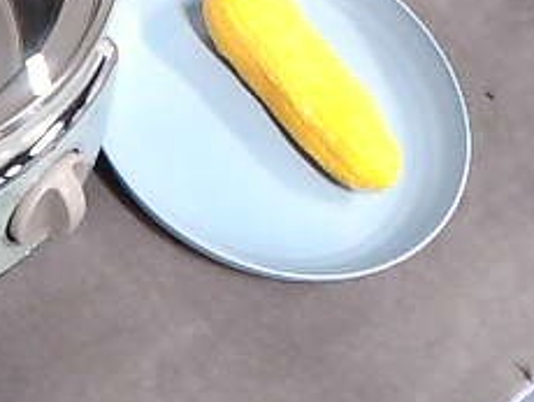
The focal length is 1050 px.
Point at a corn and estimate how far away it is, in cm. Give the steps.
Position in the image: (275, 47)
Edges: (269, 109), (338, 53)
Apparent span = sqrt((338 - 269)**2 + (109 - 53)**2) = 89 px
Real span ~ 4.4 cm
Depth = focal length * real span / apparent span = 1050 * 4.4 / 89 = 51.9 cm
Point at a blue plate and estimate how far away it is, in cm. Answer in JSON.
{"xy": [203, 156], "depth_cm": 50.4}
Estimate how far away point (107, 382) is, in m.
0.450
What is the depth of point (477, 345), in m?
0.507
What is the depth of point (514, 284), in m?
0.529
